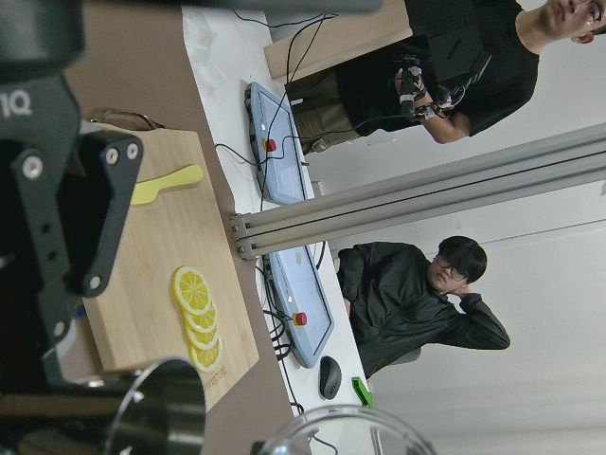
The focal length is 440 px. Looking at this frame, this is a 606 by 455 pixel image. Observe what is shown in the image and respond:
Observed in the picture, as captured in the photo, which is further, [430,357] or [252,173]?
[430,357]

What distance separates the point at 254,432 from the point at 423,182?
15.87 inches

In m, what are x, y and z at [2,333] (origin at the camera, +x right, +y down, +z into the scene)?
(-0.095, 0.034, 0.137)

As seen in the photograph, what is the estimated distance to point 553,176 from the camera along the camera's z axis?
19.92 inches

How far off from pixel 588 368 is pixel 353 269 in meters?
1.548

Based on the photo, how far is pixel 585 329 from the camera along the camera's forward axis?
2304mm

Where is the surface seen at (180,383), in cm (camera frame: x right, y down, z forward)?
(-4.0, 5.1, 14.1)

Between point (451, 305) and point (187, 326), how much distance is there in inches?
64.52

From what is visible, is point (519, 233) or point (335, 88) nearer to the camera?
point (335, 88)

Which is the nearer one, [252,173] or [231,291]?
[231,291]

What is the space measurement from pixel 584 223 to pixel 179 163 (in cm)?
229.2

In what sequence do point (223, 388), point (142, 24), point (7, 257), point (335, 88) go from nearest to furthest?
point (7, 257) < point (223, 388) < point (142, 24) < point (335, 88)

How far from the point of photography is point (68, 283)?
148 millimetres

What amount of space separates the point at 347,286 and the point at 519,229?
45.38 inches

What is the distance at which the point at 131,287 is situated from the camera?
1.403 ft

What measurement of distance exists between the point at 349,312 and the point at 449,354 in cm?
116.9

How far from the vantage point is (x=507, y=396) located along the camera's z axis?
2505 millimetres

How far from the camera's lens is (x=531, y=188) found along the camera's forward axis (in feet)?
1.693

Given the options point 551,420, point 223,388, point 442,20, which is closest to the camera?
point 223,388

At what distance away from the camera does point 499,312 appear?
95.68 inches

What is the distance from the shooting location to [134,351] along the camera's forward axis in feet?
1.360

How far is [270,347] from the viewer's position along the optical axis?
68.0cm

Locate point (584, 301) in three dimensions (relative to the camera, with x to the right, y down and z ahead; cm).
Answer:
(146.3, 39.6, 227.7)
